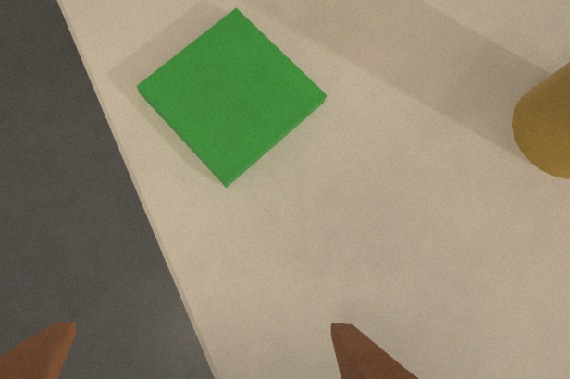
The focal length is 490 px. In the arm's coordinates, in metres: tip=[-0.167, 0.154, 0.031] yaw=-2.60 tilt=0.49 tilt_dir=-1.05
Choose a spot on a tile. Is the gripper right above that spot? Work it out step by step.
Tile: pixel (231, 95)
Where the gripper would land: (208, 322)
Offset right in the image ~ 0.009 m
Offset up in the image ~ 0.091 m
Image right, in the arm's axes = (cos(yaw), sin(yaw)) = (cos(-2.60), sin(-2.60)) = (-0.857, -0.516)
Image up, in the arm's axes = (-sin(yaw), cos(yaw)) = (0.516, -0.857)
Move = offset right * image right + offset up * image up = 0.009 * (-0.857, -0.516) + 0.091 * (0.516, -0.857) = (0.039, -0.083) m
Goal = tip + move = (-0.167, 0.154) + (0.039, -0.083) = (-0.128, 0.071) m
Distance to move = sqrt(0.039**2 + (-0.083)**2) = 0.092 m
Lined up (within 0.02 m)? 0.092 >= 0.02, so no
